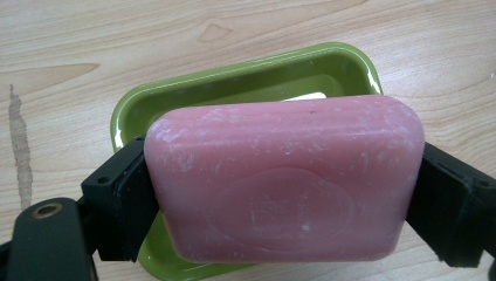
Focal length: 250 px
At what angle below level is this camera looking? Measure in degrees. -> 84 deg
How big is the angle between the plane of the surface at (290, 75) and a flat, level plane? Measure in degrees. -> 79 deg
